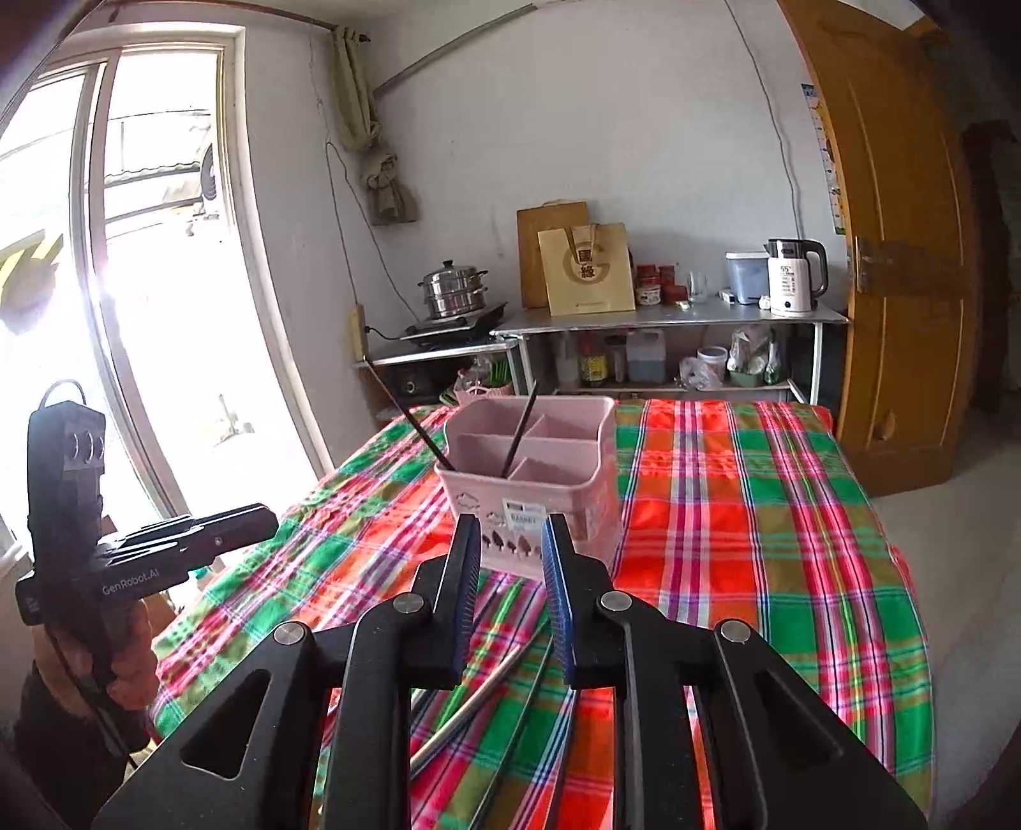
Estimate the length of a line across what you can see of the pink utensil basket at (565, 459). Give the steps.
Real span ≈ 17.3 cm
Edges: (522, 396), (531, 578)
Apparent span = √((531 − 522)² + (578 − 396)²) = 182 px
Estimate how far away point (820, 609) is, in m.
0.21
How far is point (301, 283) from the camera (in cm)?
128.2
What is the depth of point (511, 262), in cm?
162.5
